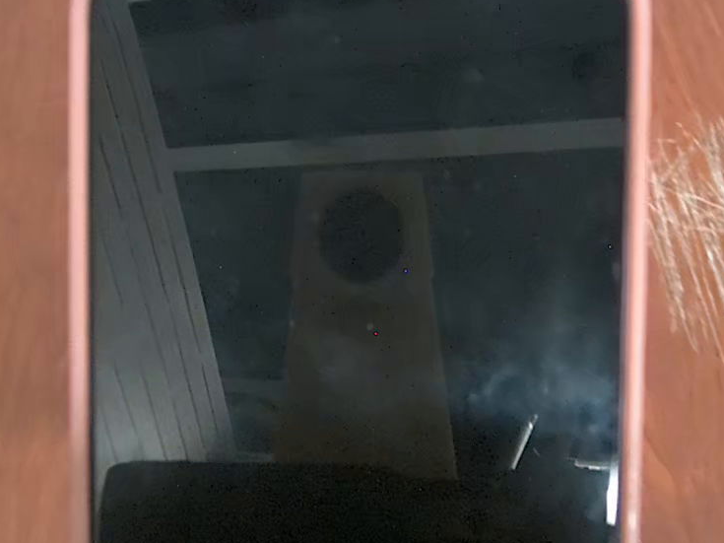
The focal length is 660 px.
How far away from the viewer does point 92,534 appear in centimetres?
8.6

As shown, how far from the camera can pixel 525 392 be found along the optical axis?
3.55 inches

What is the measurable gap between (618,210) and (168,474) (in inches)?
2.62

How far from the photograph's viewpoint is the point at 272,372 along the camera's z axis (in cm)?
8.7

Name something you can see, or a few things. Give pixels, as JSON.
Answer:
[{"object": "pink phone", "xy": [351, 206]}]

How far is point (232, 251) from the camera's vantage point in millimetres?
84

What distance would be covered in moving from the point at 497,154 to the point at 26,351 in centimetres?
21.6

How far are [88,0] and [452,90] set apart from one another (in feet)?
0.155

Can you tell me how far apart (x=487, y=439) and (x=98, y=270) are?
5.5 cm

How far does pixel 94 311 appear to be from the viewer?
83mm

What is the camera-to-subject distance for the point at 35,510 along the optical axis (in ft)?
0.749

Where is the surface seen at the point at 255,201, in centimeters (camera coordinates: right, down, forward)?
(-1.4, -0.8, 8.4)

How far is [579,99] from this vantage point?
0.085m

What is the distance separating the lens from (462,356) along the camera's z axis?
9.0 centimetres

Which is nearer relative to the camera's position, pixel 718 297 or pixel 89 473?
pixel 89 473

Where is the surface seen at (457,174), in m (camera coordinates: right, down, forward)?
(0.012, -0.012, 0.086)
